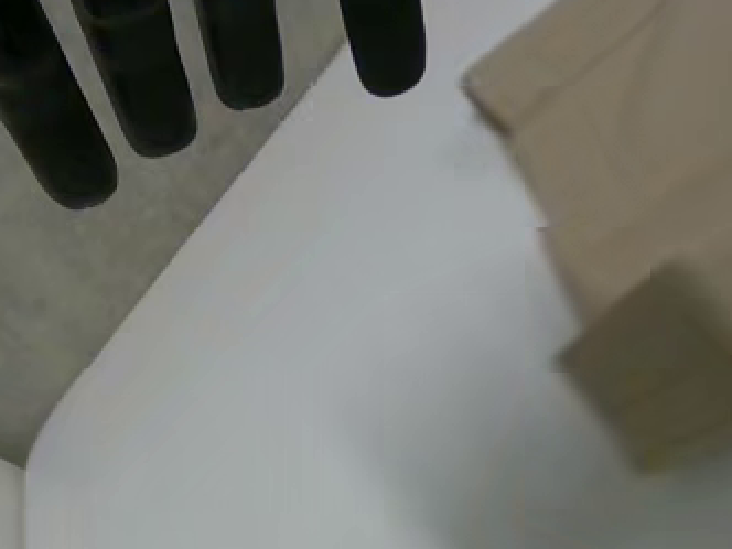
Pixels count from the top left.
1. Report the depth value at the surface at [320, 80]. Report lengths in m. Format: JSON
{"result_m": 0.647}
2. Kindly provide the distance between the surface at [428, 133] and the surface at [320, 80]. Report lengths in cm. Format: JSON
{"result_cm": 19.3}
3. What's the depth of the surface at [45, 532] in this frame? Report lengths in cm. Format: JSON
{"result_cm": 54.2}
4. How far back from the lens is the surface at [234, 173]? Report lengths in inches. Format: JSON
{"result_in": 25.7}
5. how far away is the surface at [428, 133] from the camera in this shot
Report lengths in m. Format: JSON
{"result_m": 0.478}
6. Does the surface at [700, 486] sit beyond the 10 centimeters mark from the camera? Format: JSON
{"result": true}
